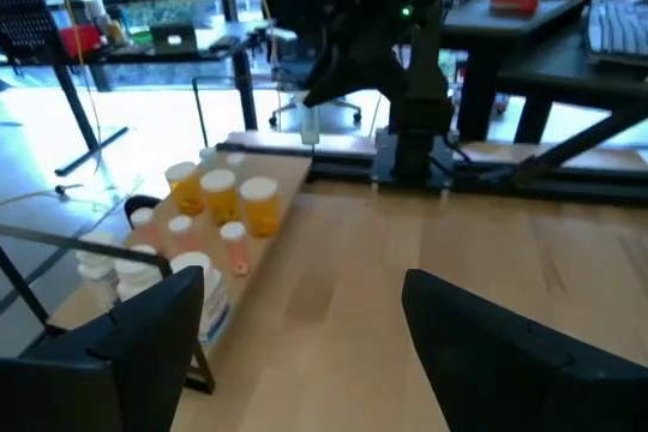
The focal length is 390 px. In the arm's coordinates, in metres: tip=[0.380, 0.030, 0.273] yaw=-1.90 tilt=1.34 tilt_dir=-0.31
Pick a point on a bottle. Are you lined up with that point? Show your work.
Bottle: pixel (139, 275)
Spot straight below the gripper: below the image
Error right in the image ~ -0.143 m
Error up in the image ~ 0.188 m
Image right, in the arm's axes = (cos(yaw), sin(yaw)) = (cos(-1.90), sin(-1.90)) = (-0.323, -0.946)
Image up, in the arm's axes = (-sin(yaw), cos(yaw)) = (0.946, -0.323)
Move = error right * image right + error up * image up = -0.143 * (-0.323, -0.946) + 0.188 * (0.946, -0.323) = (0.224, 0.075) m
Goal = tip + move = (0.380, 0.030) + (0.224, 0.075) = (0.604, 0.105) m
Distance to move = sqrt(0.224**2 + 0.075**2) = 0.236 m
Lined up (within 0.02 m)? 0.236 >= 0.02, so no
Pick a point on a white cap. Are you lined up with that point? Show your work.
White cap: pixel (216, 180)
Spot straight below the gripper: below the image
Error right in the image ~ -0.092 m
Error up in the image ~ 0.363 m
Image right, in the arm's axes = (cos(yaw), sin(yaw)) = (cos(-1.90), sin(-1.90)) = (-0.323, -0.946)
Image up, in the arm's axes = (-sin(yaw), cos(yaw)) = (0.946, -0.323)
Move = error right * image right + error up * image up = -0.092 * (-0.323, -0.946) + 0.363 * (0.946, -0.323) = (0.373, -0.030) m
Goal = tip + move = (0.380, 0.030) + (0.373, -0.030) = (0.753, 0.000) m
Distance to move = sqrt(0.373**2 + (-0.030)**2) = 0.374 m
Lined up (within 0.02 m)? 0.374 >= 0.02, so no
